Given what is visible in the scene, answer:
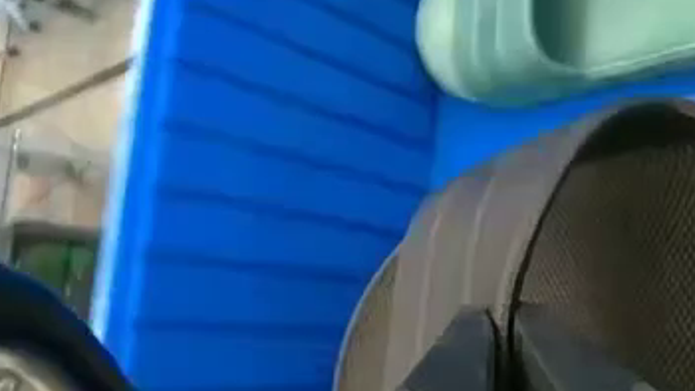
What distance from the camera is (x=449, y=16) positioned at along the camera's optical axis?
0.39 metres

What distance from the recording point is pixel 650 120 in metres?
0.13

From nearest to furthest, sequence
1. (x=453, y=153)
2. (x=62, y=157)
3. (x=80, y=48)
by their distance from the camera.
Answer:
(x=453, y=153) < (x=62, y=157) < (x=80, y=48)

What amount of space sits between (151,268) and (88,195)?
10.188 ft

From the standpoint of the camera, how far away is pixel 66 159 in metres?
3.00

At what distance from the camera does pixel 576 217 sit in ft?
0.44

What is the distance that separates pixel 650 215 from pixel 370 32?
306mm

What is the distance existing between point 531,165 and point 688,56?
0.23m

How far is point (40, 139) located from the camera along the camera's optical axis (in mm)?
2919

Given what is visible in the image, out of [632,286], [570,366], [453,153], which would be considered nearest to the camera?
[570,366]

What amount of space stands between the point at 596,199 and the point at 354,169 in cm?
27.0

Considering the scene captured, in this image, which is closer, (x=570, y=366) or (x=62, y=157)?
(x=570, y=366)

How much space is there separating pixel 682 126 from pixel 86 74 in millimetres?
4010

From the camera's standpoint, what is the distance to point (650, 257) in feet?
0.43

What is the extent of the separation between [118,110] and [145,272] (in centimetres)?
324.5

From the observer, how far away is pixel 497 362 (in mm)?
84

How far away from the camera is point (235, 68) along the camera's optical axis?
35.3cm

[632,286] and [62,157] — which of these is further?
[62,157]

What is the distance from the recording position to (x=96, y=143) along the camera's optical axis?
3.49 metres

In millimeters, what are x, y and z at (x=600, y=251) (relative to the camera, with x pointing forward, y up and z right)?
(132, -12, 54)

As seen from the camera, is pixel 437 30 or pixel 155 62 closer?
pixel 155 62

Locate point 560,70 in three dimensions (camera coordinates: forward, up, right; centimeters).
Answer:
(32.9, 6.6, 11.3)

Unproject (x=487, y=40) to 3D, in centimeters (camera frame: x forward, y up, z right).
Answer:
(35.4, 8.6, 7.8)
